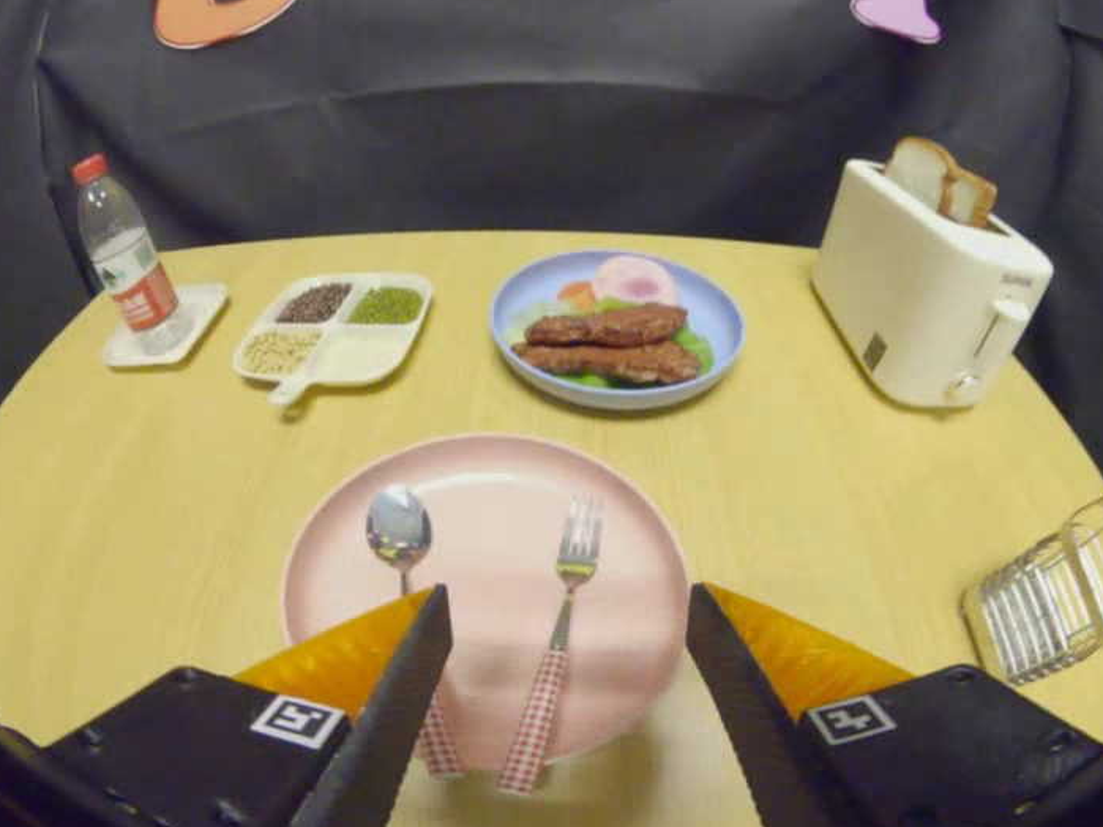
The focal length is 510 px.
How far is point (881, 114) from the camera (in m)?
0.59
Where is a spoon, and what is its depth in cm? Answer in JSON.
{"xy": [398, 518], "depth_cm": 26.1}
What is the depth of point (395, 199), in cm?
65.8
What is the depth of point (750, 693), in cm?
8.4
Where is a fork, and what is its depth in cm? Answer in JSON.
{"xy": [587, 510], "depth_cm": 27.8}
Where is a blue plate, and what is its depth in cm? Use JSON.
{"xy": [538, 281], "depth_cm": 46.1}
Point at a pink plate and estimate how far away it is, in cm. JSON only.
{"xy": [496, 482], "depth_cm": 29.3}
